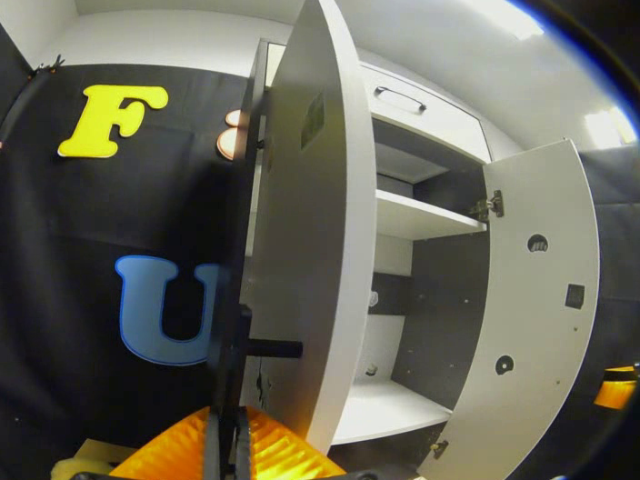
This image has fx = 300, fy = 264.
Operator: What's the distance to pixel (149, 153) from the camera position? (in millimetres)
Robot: 256
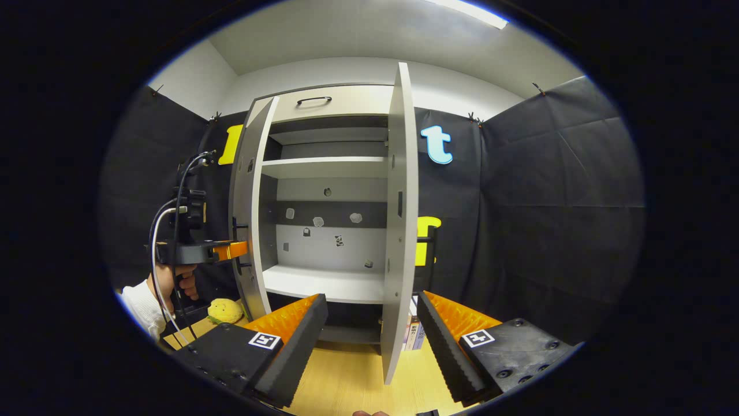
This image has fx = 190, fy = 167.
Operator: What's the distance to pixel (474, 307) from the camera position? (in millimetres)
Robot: 831
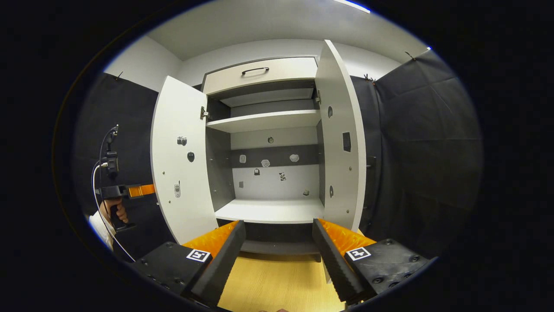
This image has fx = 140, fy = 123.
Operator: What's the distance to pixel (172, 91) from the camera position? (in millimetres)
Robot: 285
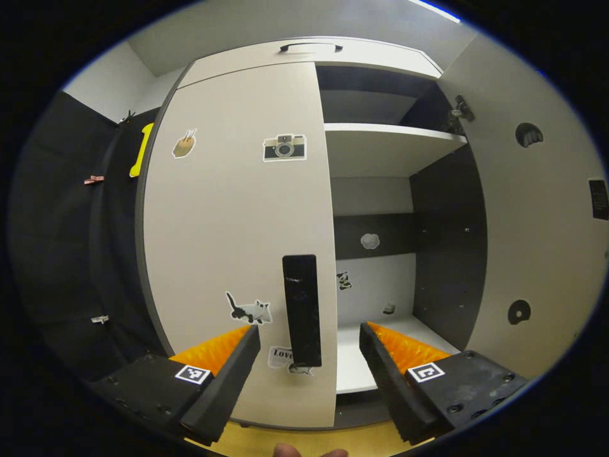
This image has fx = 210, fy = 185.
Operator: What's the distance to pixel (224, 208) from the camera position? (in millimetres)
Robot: 214
